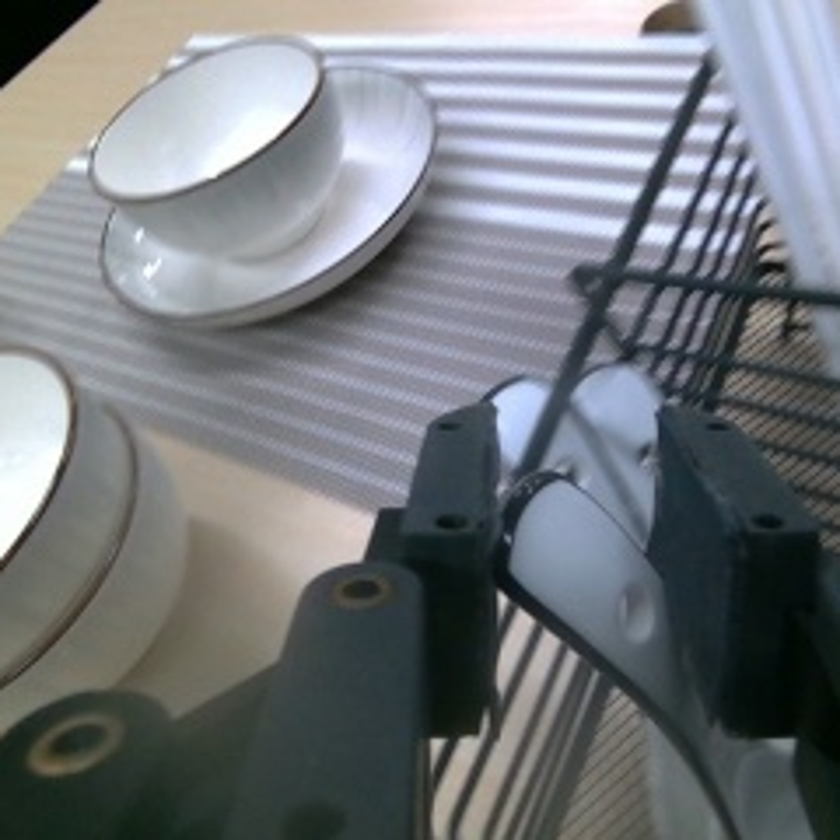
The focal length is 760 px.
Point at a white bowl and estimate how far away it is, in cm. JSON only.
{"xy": [229, 99], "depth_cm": 38.1}
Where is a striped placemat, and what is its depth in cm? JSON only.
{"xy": [306, 393], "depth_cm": 32.8}
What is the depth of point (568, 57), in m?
0.42
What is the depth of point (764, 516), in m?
0.08
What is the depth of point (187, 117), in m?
0.38
